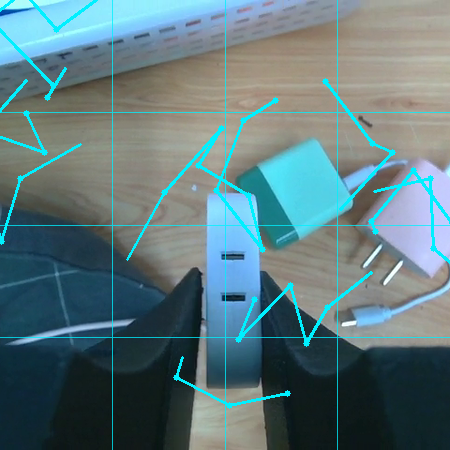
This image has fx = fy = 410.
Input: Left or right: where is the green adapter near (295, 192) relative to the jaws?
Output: Hmm, right.
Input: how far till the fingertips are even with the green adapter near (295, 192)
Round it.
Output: 0.05 metres or so.
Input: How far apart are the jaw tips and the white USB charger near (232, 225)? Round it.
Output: It's 0.03 metres.
